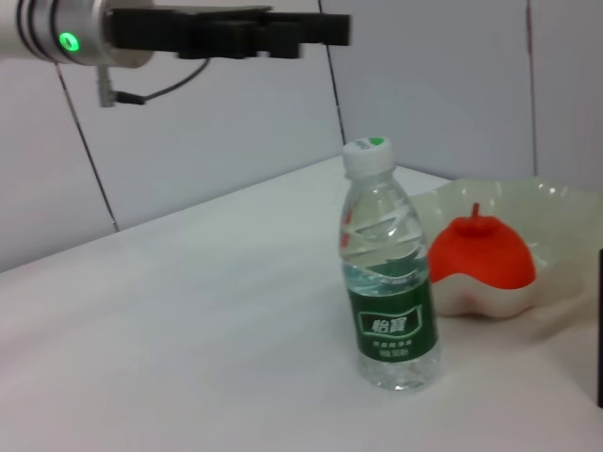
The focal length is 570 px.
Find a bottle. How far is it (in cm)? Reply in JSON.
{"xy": [382, 240], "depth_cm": 36.8}
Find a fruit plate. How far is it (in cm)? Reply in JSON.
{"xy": [558, 218], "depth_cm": 53.6}
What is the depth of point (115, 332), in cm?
57.7
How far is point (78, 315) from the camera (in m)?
0.627
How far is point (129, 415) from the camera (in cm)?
45.0
